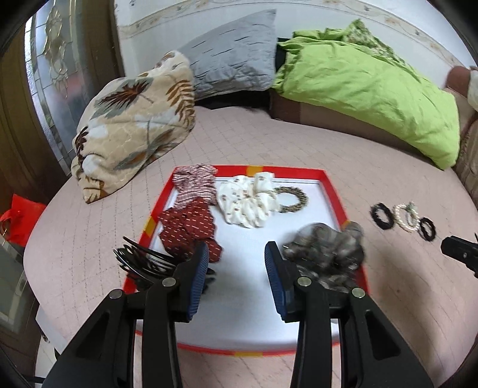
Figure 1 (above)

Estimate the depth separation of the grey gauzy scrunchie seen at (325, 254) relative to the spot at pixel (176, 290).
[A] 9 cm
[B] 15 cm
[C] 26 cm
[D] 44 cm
[A]
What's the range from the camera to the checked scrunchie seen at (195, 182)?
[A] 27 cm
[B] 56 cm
[A]
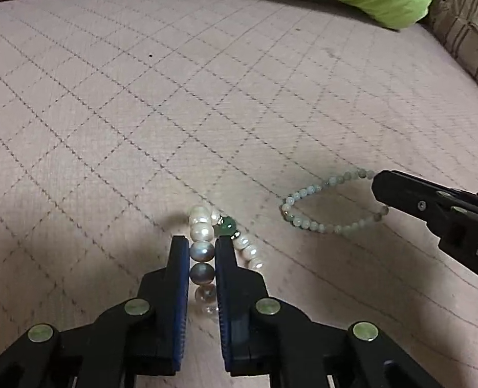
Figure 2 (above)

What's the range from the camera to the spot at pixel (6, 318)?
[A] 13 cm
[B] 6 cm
[A]
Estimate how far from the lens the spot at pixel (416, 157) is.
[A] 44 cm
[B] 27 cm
[B]
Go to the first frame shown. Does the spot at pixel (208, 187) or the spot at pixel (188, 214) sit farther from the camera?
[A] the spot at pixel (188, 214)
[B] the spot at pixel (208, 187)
[B]
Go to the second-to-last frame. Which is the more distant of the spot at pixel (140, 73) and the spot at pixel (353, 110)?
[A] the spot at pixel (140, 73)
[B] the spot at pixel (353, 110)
[A]
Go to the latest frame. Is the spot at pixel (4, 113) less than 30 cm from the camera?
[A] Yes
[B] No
[A]
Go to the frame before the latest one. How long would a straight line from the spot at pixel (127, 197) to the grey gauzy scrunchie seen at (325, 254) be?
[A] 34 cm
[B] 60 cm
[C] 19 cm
[A]
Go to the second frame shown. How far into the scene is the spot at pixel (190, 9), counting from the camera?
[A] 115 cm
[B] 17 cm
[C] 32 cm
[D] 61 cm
[C]
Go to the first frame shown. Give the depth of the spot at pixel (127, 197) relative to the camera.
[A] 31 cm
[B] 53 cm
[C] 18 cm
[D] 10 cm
[A]
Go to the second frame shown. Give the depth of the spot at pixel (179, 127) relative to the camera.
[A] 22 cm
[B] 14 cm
[A]
